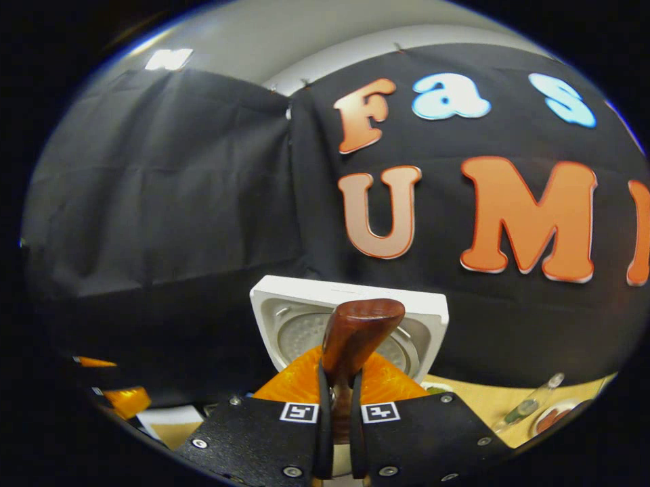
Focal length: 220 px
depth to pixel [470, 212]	40.5 centimeters
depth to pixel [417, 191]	49.8 centimeters
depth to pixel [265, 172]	76.7 centimeters
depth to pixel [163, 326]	67.2 centimeters
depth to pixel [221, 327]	81.3 centimeters
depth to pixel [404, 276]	55.4 centimeters
